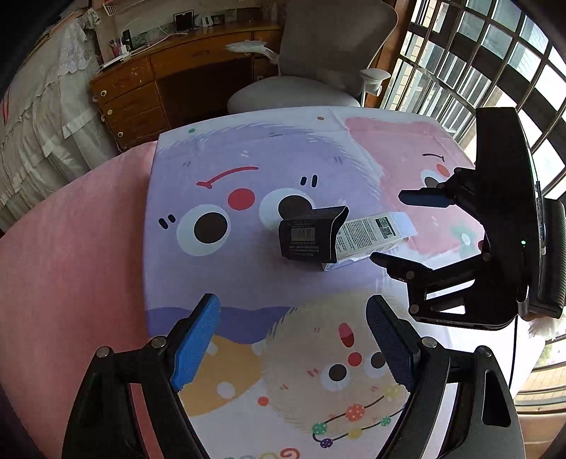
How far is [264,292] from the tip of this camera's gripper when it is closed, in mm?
96

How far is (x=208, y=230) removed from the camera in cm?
24.7

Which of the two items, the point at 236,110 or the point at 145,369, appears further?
the point at 236,110

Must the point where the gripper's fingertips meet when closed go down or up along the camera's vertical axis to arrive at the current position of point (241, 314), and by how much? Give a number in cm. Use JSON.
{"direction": "down", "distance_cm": 3.9}

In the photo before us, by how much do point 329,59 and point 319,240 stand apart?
0.93 meters

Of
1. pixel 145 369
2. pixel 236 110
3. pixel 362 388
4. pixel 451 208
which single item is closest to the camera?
pixel 145 369

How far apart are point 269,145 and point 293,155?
44mm

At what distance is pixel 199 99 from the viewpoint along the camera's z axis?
3.082 ft

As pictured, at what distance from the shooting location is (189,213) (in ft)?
0.84

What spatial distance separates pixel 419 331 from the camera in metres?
0.21

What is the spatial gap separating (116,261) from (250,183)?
34.0 cm

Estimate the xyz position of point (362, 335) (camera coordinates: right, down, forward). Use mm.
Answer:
(76, 99, 207)

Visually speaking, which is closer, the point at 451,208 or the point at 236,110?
the point at 451,208

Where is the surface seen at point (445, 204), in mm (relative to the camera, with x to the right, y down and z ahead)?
(144, -35, 164)

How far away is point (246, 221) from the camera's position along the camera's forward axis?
25.6 cm

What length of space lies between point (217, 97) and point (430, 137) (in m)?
1.10

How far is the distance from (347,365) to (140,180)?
567mm

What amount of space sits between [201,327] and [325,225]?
0.14 m

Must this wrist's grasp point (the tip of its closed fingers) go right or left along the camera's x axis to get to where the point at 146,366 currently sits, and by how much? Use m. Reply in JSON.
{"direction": "left", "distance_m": 0.053}

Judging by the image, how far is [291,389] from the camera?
17.9 cm

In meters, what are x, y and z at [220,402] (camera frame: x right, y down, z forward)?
(-0.070, 0.161, 0.167)

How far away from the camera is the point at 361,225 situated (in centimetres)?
22.1

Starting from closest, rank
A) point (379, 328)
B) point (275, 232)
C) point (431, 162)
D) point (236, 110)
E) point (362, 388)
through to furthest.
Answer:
1. point (379, 328)
2. point (362, 388)
3. point (275, 232)
4. point (431, 162)
5. point (236, 110)

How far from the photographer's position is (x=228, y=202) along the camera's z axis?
266 mm

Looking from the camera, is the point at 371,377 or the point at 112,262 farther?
the point at 112,262

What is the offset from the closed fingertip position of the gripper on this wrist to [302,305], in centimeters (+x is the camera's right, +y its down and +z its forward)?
(1.2, 3.1, 8.7)

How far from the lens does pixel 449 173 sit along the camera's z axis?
338 millimetres
